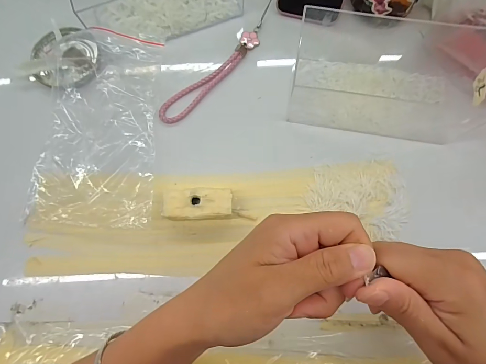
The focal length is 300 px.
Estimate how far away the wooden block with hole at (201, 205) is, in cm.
29.7
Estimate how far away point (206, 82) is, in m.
0.339
